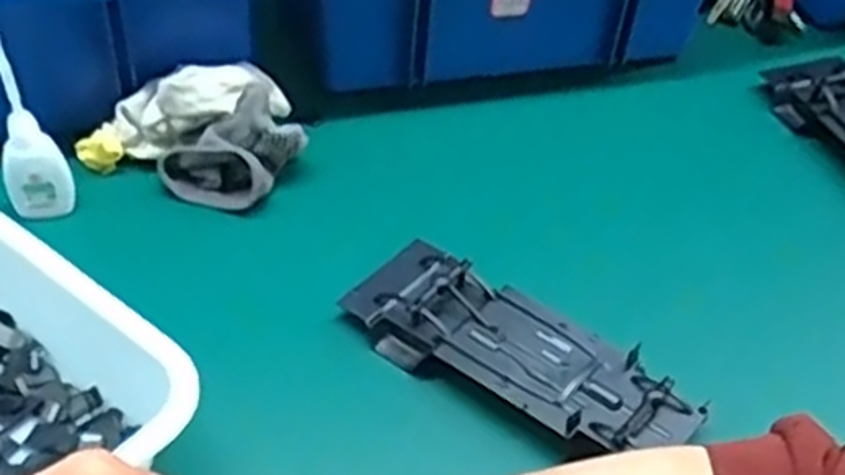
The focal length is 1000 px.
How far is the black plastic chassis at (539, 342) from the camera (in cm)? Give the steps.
Opposite edges: (363, 278), (690, 441)
True size ~ 19.3 cm
Apparent size = sqrt((690 - 363)**2 + (441 - 278)**2) = 365 px
Depth = focal length * true size / apparent size = 1000 * 19.3 / 365 = 52.9 cm
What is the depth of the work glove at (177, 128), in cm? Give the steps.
Opposite edges: (76, 144), (307, 142)
True size ~ 14.2 cm
Apparent size = sqrt((307 - 76)**2 + (144 - 142)**2) = 231 px
Depth = focal length * true size / apparent size = 1000 * 14.2 / 231 = 61.5 cm
